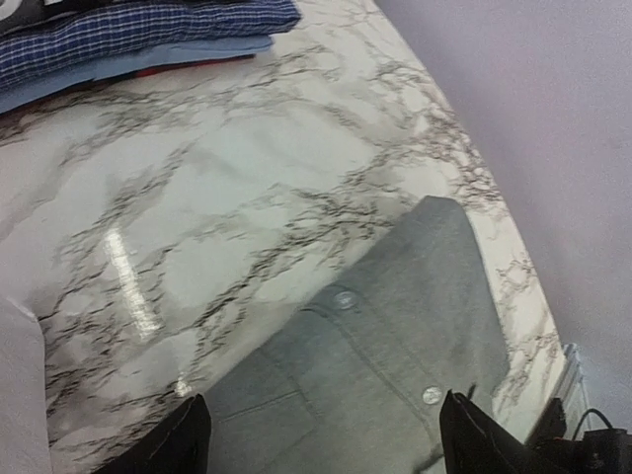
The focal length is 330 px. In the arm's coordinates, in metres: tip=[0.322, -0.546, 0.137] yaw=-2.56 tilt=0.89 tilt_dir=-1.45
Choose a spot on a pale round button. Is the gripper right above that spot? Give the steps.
Pale round button: pixel (433, 394)
Going straight down, the gripper lands at: (253, 392)
Offset right in the image ≈ 0.115 m
Offset up in the image ≈ -0.010 m
Image right, in the arm's axes = (cos(yaw), sin(yaw)) = (cos(-2.56), sin(-2.56)) = (-0.836, -0.549)
Image up, in the arm's axes = (-sin(yaw), cos(yaw)) = (0.549, -0.836)
Move = offset right × image right + offset up × image up = 0.115 × (-0.836, -0.549) + (-0.010) × (0.549, -0.836) = (-0.102, -0.055) m
Target = tip + move = (0.322, -0.546) + (-0.102, -0.055) = (0.220, -0.601) m
Length of the move = √((-0.102)² + (-0.055)²) = 0.116 m
Lined up (within 0.02 m)? 0.116 ≥ 0.02, so no
